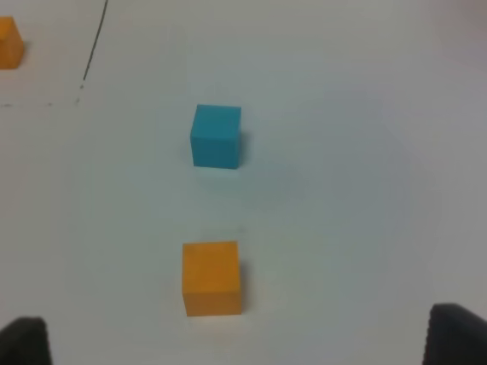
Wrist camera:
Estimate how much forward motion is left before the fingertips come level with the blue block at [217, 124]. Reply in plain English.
13.7 in ahead.
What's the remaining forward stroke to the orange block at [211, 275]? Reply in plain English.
8.5 in in the pointing direction.
